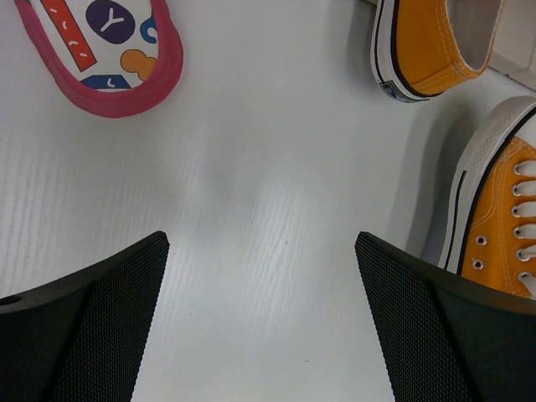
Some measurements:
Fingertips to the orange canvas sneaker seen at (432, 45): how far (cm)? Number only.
17.5
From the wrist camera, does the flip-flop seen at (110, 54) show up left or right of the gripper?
left
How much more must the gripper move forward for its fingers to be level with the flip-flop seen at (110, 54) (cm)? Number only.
11.4
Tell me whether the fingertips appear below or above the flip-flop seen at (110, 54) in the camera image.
below
